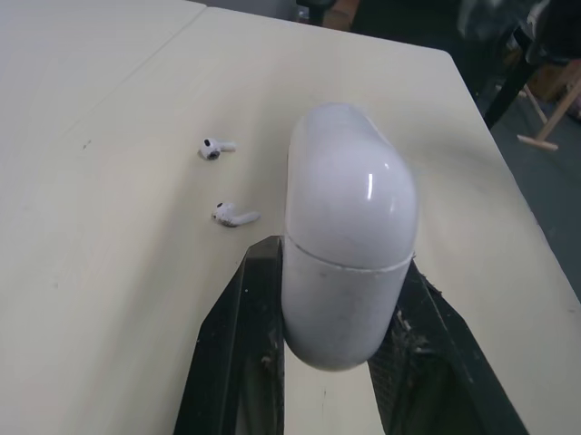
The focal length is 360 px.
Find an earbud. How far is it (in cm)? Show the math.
Position in the image: (222, 213)
Endpoints: (215, 210), (250, 222)
Size in the image = √((250 - 215)² + (222 - 210)²) = 37 px
Real size ≈ 2.4 cm
Distance = focal length × real size / size in the image = 360 × 2.4 / 37 = 23.4 cm
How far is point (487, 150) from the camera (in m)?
0.38
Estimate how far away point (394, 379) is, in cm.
6.4
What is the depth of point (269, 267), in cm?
7.3
